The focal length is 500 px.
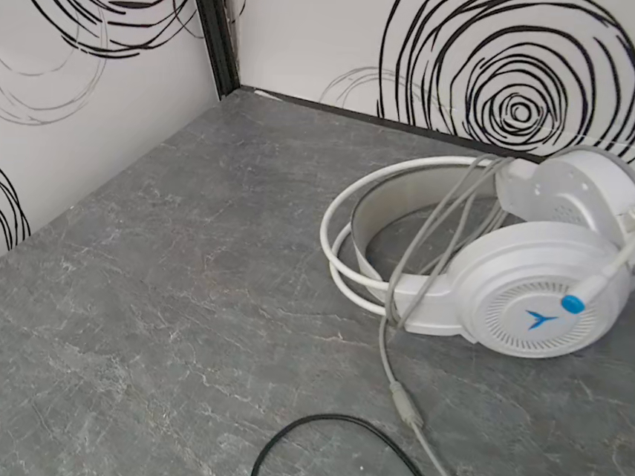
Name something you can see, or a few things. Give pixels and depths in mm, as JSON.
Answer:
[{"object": "white headphones", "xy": [538, 277], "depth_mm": 360}]

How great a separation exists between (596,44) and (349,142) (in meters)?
0.228

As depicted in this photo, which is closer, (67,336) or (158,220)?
(67,336)

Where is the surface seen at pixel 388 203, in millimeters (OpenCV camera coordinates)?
(59, -30, 518)

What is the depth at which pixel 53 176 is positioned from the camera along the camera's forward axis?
0.661 meters

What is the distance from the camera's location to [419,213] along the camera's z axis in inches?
21.35

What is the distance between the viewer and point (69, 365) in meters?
0.433

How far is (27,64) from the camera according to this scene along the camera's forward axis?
1.927 feet

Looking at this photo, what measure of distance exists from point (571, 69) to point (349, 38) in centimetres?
24.5

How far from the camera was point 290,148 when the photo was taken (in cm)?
65.8

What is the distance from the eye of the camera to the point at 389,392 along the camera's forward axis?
0.403 meters

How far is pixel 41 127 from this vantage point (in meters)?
0.628

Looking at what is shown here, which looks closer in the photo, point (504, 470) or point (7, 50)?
point (504, 470)

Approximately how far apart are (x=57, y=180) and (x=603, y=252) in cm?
62.5

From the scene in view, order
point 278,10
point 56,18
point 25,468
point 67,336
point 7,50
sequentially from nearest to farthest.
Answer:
point 25,468, point 67,336, point 7,50, point 56,18, point 278,10

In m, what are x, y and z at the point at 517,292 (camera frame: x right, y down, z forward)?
(0.116, 0.033, 0.368)

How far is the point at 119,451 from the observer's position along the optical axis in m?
0.370

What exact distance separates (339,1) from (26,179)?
1.551 feet
